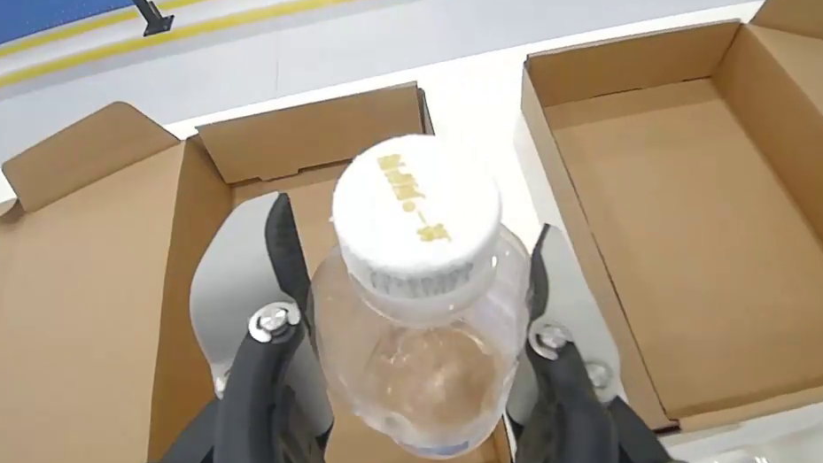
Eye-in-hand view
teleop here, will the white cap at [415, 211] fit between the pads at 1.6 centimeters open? No
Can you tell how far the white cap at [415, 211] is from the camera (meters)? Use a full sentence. Measured from the camera, the white cap at [415, 211] is 0.087 meters away.
